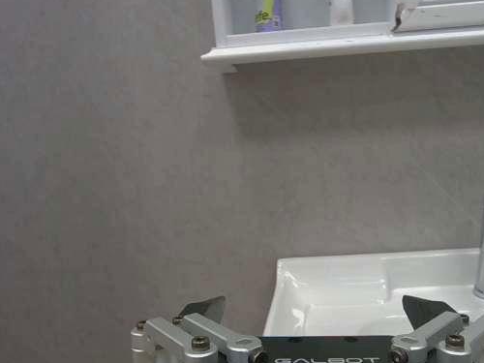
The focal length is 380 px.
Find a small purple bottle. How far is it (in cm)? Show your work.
Pixel: (268, 17)
Edges: (256, 5), (281, 4)
Span in the image = √((281 - 256)² + (5 - 4)²) = 25 px
Physical span ≈ 3.8 cm
Depth = focal length × physical span / span in the image = 380 × 3.8 / 25 = 57.8 cm
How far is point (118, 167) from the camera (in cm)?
73.9
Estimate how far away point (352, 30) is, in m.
0.573
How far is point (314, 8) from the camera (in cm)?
65.5
